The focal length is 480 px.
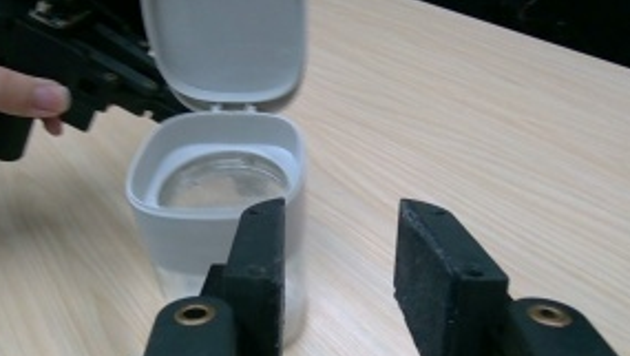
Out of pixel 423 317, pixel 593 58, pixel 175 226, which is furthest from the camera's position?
pixel 593 58

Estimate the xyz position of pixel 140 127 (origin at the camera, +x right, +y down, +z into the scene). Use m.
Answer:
(-0.153, -0.044, 0.420)

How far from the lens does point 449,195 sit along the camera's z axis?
35.0cm

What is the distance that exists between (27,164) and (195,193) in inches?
8.57

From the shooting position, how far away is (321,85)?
0.48 m

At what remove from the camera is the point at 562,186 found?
35.9 cm

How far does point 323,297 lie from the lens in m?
0.28

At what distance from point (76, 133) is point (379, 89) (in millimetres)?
278

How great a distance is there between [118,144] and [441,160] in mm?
265

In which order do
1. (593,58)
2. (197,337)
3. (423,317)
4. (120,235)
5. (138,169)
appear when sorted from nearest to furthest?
(197,337) → (423,317) → (138,169) → (120,235) → (593,58)

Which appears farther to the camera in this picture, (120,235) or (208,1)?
(120,235)

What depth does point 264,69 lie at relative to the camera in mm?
243

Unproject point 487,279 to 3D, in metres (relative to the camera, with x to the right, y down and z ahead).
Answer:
(0.026, 0.016, 0.074)

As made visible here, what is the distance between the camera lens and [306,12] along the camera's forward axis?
22.5 centimetres

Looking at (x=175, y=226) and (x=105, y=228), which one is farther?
(x=105, y=228)

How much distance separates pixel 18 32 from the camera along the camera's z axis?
228mm

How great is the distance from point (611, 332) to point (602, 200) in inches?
4.65

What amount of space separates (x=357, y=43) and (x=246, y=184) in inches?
13.93

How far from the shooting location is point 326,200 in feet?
1.14

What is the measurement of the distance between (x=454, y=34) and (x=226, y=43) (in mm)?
409

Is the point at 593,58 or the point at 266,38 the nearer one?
the point at 266,38

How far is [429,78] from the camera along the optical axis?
489 millimetres

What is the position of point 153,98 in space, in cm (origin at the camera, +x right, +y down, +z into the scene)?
(-9.0, -4.4, 26.6)
